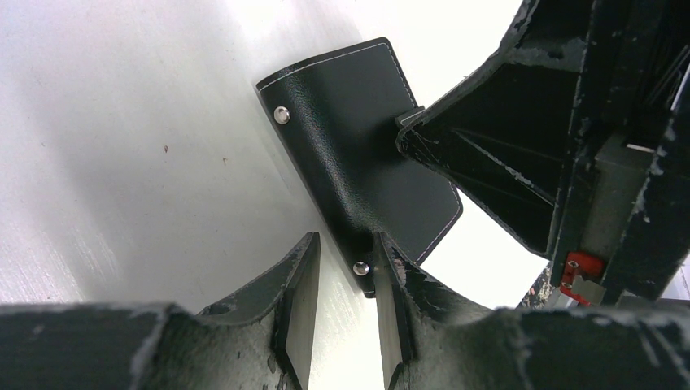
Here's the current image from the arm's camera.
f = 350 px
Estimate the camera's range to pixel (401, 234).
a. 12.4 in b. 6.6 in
b. 6.6 in
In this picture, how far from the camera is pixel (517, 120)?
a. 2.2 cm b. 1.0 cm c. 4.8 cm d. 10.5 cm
d. 10.5 cm
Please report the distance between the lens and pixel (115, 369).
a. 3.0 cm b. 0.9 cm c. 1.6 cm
a. 3.0 cm
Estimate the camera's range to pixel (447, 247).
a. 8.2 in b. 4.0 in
a. 8.2 in
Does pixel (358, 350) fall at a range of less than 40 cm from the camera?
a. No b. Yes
b. Yes
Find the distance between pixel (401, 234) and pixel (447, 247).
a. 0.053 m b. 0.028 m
a. 0.053 m
